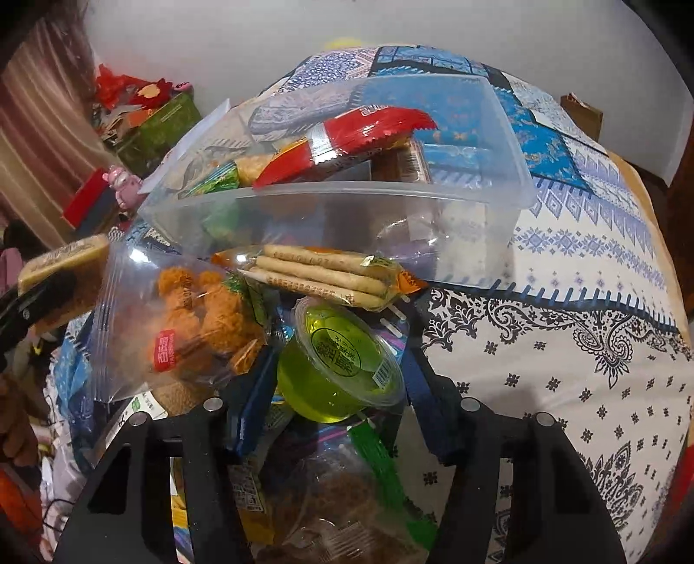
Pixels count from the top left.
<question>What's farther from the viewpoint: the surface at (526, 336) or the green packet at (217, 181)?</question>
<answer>The green packet at (217, 181).</answer>
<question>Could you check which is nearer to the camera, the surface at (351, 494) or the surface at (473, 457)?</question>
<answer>The surface at (473, 457).</answer>
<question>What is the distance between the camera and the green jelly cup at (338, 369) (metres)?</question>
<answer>0.098 m.</answer>
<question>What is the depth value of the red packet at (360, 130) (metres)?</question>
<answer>0.106 m.</answer>
